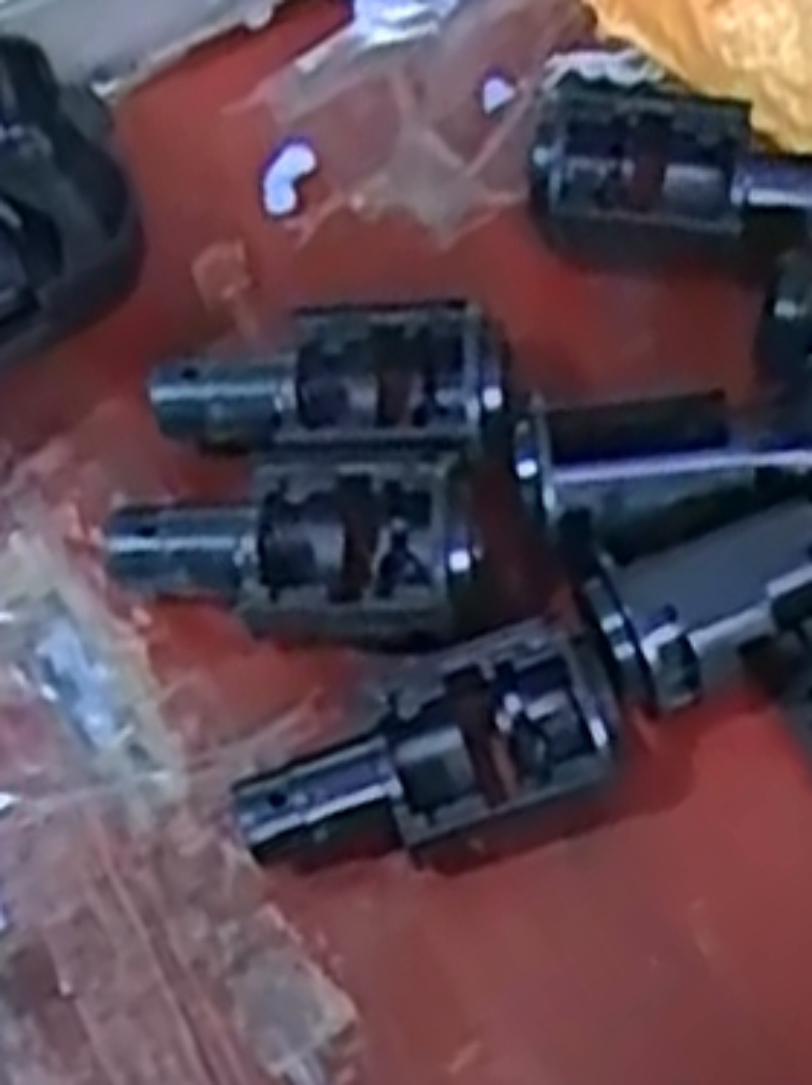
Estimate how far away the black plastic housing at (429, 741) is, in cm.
27.7
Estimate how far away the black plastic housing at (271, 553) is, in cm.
29.2
